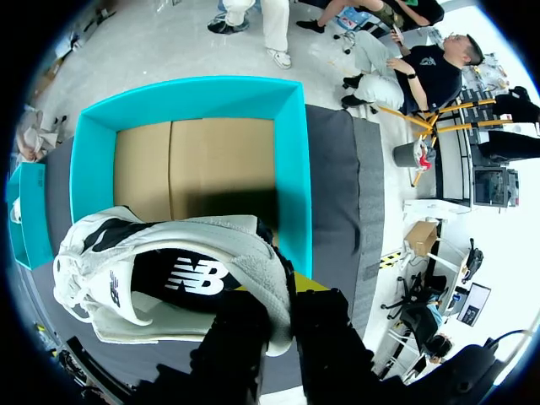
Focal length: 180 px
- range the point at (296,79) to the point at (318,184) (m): 1.194
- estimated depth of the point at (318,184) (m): 0.379
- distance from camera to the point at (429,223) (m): 1.521
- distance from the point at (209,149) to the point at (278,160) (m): 0.132
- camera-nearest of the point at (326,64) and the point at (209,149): point at (209,149)
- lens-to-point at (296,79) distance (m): 1.114
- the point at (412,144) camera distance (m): 1.220
